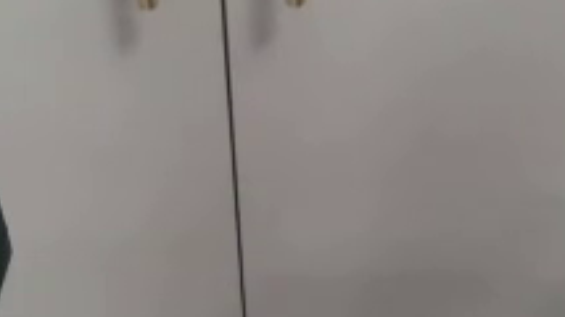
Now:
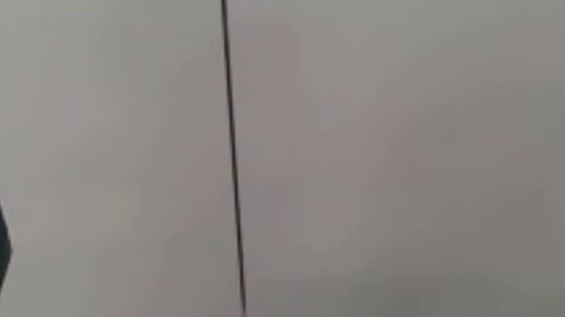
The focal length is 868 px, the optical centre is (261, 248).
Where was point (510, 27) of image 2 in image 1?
[482, 156]
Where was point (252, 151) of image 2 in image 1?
[257, 253]
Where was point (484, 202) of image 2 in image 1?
[463, 290]
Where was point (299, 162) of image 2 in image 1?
[299, 260]
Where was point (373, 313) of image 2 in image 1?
out of view
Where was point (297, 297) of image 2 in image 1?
out of view
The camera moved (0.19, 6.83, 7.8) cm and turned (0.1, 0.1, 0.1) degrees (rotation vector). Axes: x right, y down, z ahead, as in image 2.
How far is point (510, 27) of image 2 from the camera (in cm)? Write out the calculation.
Match in image 1: (482, 156)
Lens distortion: small
With the camera's turn undone = (482, 156) rotated by (-0.1, -0.1, -0.1) degrees = (480, 157)
Disparity in y = 157 - 27 = 130 px
Pixels from centre = 157 - 248 = -91 px
Depth = (focal length × move down - pixels from centre × move ahead) / disparity = (868 × 6.83 - (-91) × 7.8) / 130 = (5928.44 - (-709.8)) / 130 = 6638.24 / 130 = 51.1 cm
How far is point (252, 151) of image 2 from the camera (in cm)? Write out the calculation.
Match in image 1: (257, 253)
Lens distortion: small
With the camera's turn undone = (257, 253) rotated by (-0.1, -0.1, -0.1) degrees = (255, 255)
Disparity in y = 255 - 151 = 104 px
Pixels from centre = 255 - 248 = 7 px
Depth = (focal length × move down - pixels from centre × move ahead) / disparity = (868 × 6.83 - 7 × 7.8) / 104 = (5928.44 - 54.6) / 104 = 5873.84 / 104 = 56.5 cm
